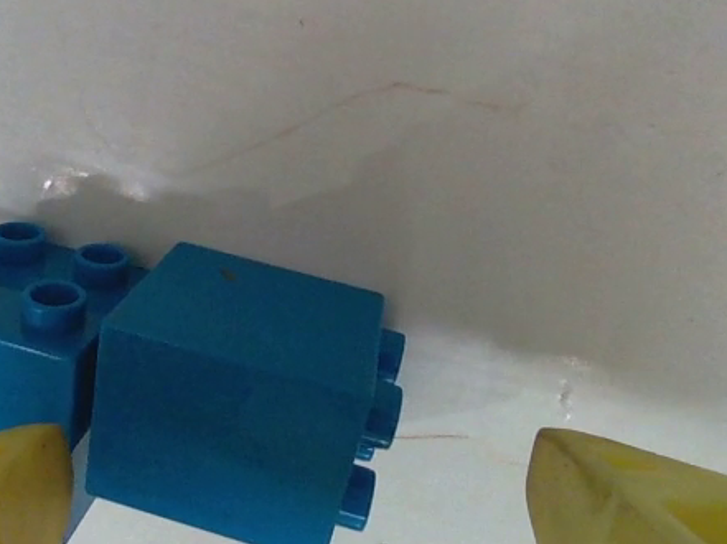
Prompt: Do we move right or left to line up with the studs-up brick @ x=7, y=327?
Response: left

Prompt: To point directly at the studs-up brick @ x=7, y=327, which way does the arm need to shift in the wrist camera view, upward or downward?
Response: up

Prompt: If the gripper moves 2cm in the direction it points, is it still short of the studs-up brick @ x=7, y=327, or not? Answer yes or no.
Response: no

